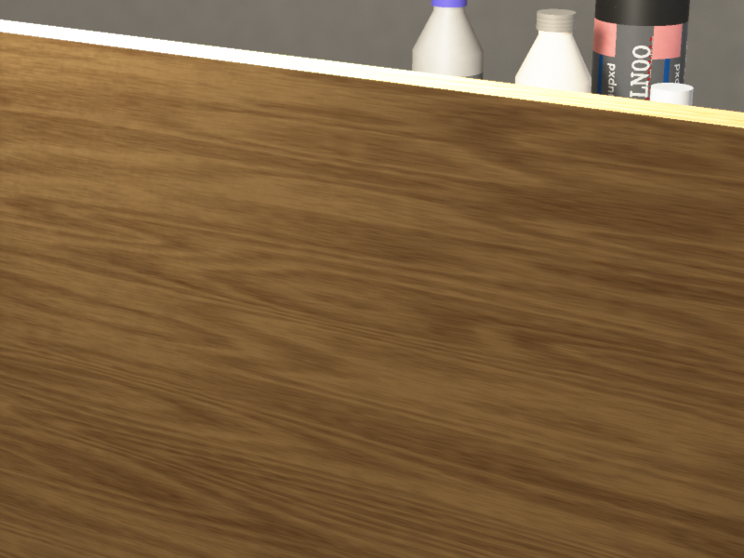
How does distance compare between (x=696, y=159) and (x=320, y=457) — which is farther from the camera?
(x=320, y=457)

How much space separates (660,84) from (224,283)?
625mm

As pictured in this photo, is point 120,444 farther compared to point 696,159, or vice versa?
point 120,444

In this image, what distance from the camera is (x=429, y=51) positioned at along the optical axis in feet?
4.246

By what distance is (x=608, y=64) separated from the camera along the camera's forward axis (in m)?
1.269

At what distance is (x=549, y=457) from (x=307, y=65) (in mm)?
159

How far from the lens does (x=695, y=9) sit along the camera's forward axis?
4315mm

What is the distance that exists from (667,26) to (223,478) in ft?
2.482

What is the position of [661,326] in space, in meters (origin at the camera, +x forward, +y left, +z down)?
(0.495, -0.092, 0.015)

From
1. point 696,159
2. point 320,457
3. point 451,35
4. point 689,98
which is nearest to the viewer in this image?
point 696,159

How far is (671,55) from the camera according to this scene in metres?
1.260

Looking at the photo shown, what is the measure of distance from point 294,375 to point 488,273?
0.095 metres

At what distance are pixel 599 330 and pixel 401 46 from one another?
13.050ft

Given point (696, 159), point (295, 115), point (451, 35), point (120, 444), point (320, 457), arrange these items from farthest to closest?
point (451, 35), point (120, 444), point (320, 457), point (295, 115), point (696, 159)

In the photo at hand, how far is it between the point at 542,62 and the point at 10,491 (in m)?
0.644

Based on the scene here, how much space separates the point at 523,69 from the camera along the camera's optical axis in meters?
1.207

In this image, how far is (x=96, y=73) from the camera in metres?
0.587

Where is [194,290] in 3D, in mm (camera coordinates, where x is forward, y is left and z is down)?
(591, 67, 4)

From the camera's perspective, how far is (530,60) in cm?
120.1

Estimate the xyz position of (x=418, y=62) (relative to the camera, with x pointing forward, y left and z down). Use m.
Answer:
(1.304, -0.039, -0.180)

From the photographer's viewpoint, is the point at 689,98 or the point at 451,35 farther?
the point at 451,35

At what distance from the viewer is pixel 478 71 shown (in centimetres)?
130.6

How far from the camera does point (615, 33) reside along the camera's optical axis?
4.125 feet
